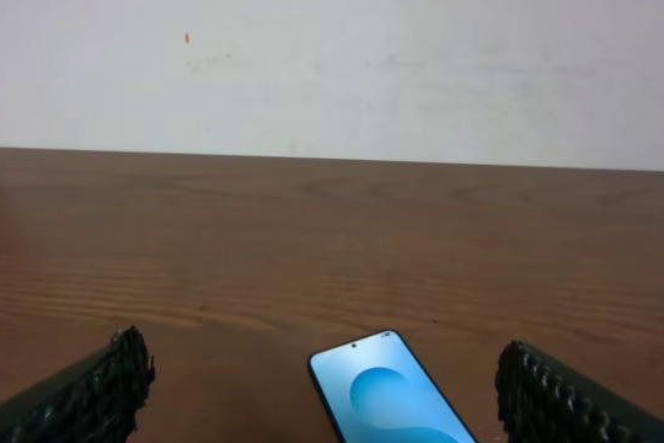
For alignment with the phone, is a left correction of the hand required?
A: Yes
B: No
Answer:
B
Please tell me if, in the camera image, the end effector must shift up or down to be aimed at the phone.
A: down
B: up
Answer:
A
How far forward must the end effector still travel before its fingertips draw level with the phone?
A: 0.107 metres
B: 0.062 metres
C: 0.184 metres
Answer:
A
